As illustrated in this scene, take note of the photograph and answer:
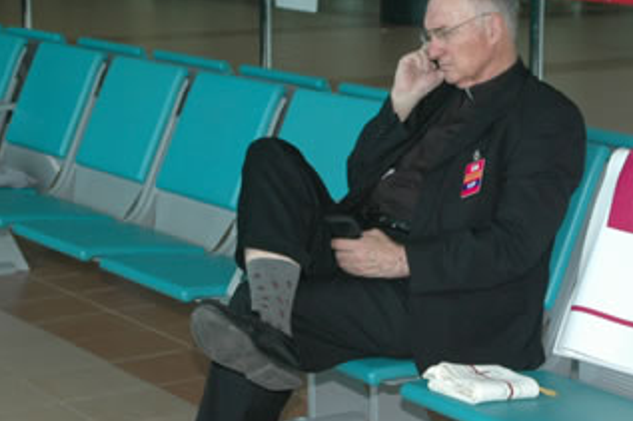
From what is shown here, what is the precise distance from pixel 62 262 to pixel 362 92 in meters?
2.09

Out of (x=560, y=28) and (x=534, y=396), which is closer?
(x=534, y=396)

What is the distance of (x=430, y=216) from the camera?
11.8ft

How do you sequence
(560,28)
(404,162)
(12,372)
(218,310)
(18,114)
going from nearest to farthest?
(218,310) < (404,162) < (12,372) < (18,114) < (560,28)

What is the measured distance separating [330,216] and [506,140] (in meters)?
0.47

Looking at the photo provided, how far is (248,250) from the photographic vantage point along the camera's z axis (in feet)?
11.4

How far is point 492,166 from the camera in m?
3.49

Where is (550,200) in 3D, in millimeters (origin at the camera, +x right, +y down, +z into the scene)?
(505, -22, 3399)

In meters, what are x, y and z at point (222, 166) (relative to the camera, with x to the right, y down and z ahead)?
(-0.29, -0.13, 4.87)

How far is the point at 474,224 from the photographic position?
3.49 meters

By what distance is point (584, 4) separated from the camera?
1836 cm

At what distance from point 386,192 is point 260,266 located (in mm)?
486

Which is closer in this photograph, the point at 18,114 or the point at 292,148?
the point at 292,148

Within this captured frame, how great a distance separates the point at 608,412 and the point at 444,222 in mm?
612

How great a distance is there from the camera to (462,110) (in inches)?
145

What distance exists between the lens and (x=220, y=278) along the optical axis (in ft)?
14.2

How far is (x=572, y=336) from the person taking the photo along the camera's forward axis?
3.45m

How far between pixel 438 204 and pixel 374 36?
10640 mm

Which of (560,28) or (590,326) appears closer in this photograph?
(590,326)

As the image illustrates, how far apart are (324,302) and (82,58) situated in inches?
105

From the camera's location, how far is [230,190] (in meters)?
4.81

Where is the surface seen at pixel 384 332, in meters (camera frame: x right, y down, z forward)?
(0.15, 0.27, 3.48)

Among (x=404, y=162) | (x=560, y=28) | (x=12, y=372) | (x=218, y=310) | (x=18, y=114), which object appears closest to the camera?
(x=218, y=310)
